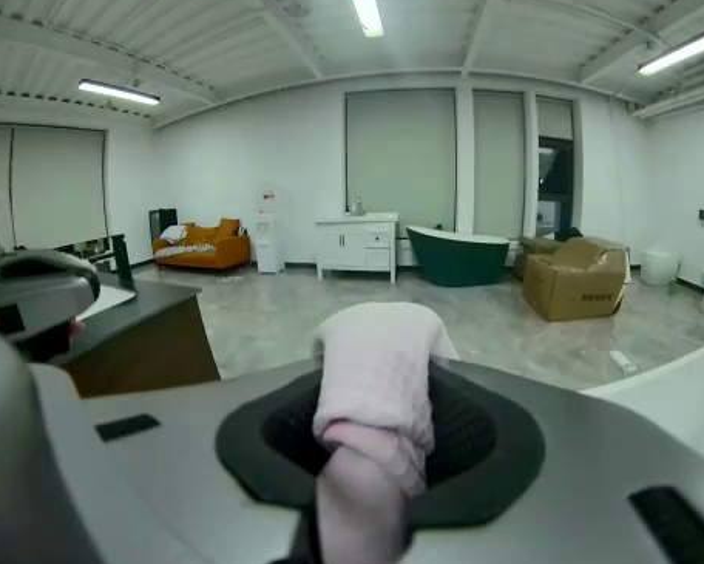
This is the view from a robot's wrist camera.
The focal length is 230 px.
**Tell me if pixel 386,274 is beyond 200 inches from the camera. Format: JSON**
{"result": false}

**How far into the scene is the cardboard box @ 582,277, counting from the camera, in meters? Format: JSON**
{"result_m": 1.351}

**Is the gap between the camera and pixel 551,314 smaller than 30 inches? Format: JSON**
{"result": false}

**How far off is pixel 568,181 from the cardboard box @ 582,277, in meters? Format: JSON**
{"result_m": 2.150}

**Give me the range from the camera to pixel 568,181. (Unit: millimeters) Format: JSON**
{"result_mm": 2308}

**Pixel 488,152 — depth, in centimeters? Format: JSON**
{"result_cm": 244.7}

